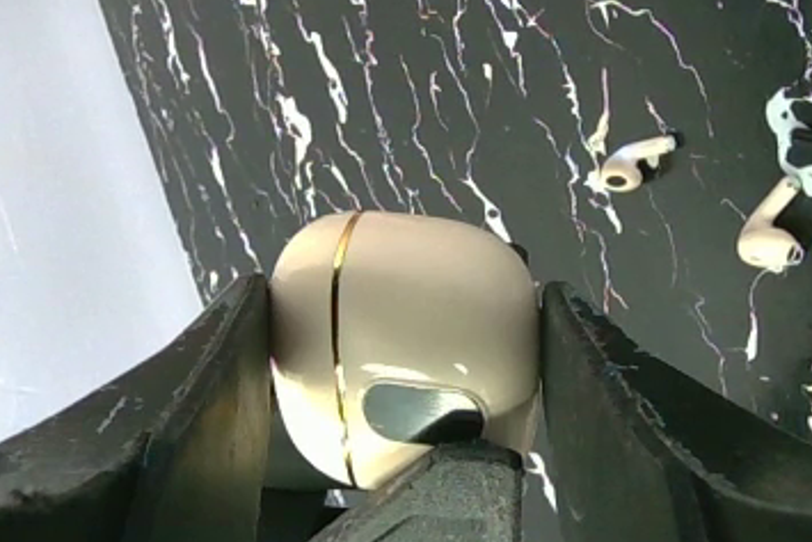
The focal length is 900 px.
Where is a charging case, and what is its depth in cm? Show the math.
Position in the image: (408, 335)
Edges: (404, 213), (404, 469)
Apparent size = 469 - 213 = 256 px
Real size ~ 4.2 cm
Distance = focal length * real size / apparent size = 900 * 4.2 / 256 = 14.8 cm
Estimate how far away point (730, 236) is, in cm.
31.3
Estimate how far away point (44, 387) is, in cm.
67.3
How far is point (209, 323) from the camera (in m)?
0.123
